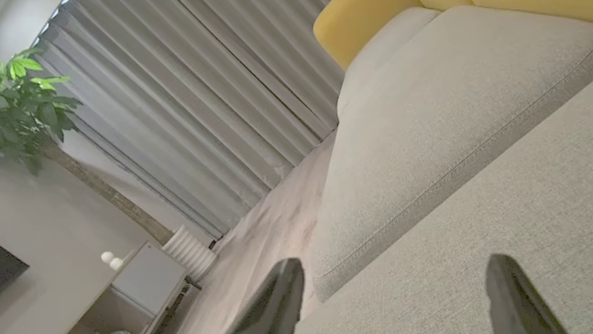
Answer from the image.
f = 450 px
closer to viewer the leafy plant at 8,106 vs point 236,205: leafy plant at 8,106
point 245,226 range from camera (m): 3.68
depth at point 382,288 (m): 0.37
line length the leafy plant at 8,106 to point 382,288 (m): 3.41
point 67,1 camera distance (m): 3.83
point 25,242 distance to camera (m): 3.01
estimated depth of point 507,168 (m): 0.36
